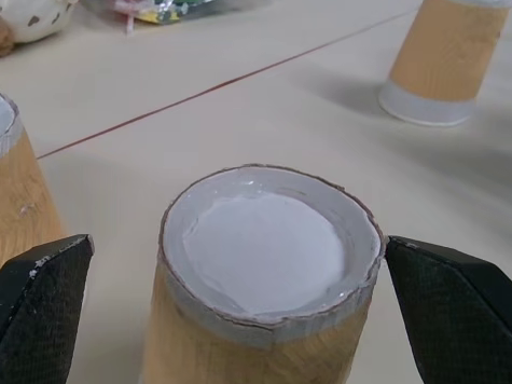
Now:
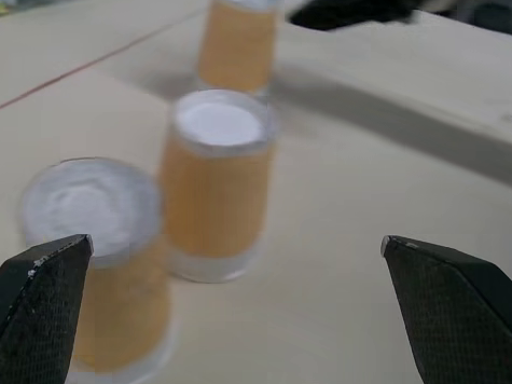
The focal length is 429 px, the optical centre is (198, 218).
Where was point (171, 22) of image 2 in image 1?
[346, 34]
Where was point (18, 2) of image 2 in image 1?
[189, 11]
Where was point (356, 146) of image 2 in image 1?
out of view
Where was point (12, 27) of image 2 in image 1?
[184, 33]
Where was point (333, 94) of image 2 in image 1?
out of view
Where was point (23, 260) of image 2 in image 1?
on the gripper
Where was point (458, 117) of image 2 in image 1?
out of view
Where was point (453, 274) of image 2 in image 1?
on the gripper
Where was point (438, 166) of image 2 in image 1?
out of view
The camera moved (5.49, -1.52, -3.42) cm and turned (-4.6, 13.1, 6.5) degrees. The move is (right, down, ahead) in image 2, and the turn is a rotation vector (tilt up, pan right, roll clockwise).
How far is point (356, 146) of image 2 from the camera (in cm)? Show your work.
Match in image 1: out of view, so can't triangulate
Estimated depth ≈ 33.5 cm
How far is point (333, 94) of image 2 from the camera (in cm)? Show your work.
Match in image 1: out of view, so can't triangulate
Estimated depth ≈ 38.9 cm
